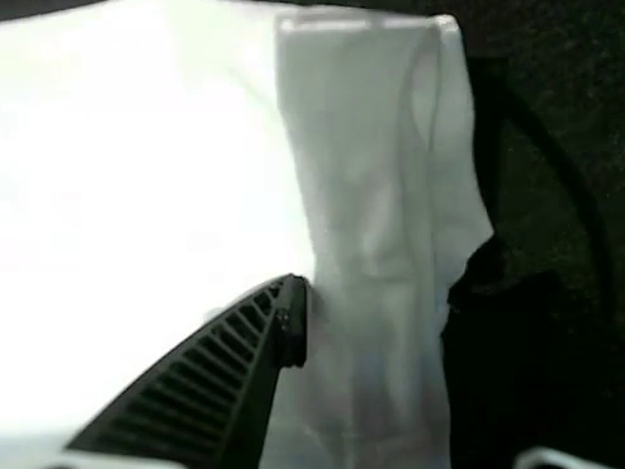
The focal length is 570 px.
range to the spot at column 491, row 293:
5.5 inches.
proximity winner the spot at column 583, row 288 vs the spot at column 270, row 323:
The spot at column 270, row 323.
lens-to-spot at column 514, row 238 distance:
5.4 inches.
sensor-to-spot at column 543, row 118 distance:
4.8 inches.
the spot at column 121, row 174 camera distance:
5.2 inches.
